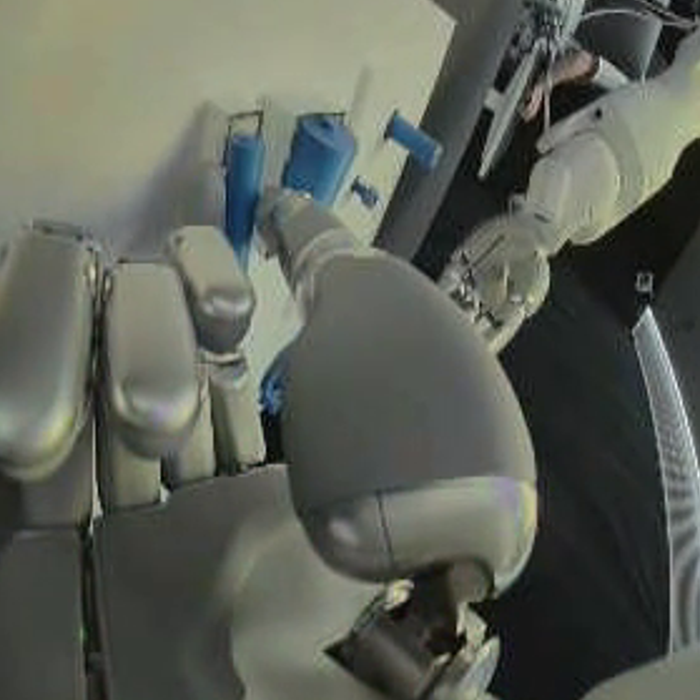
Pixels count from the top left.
Find how much deeper the spot at [460, 43] is than the spot at [196, 121] in this image. Measure in cm. 20.0
does the spot at [332, 174] sit further than 7 cm away from the lens yes
Depth of the spot at [21, 119] from the viewer? Measure in cm. 5.1
